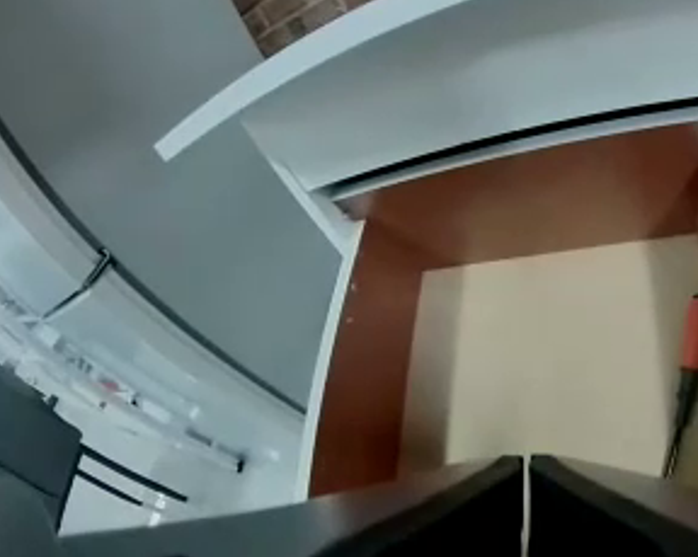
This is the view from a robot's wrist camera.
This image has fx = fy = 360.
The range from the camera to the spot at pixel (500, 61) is 6.2 in.
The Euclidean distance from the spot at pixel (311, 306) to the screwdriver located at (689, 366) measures 27.6 in.
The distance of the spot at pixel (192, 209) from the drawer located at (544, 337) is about 22.5 in.
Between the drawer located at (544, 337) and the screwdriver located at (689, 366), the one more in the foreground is the screwdriver.
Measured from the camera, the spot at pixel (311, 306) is 31.7 in away.
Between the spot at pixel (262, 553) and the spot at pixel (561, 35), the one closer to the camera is the spot at pixel (262, 553).
